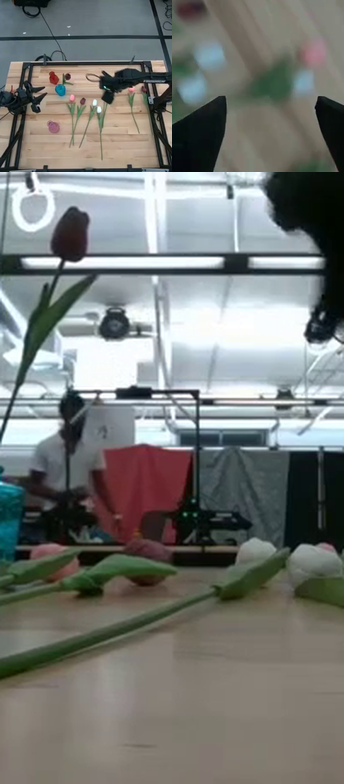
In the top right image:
What's the actual width across the white heads at (210,56)?
(A) 7 centimetres
(B) 4 centimetres
(C) 11 centimetres
B
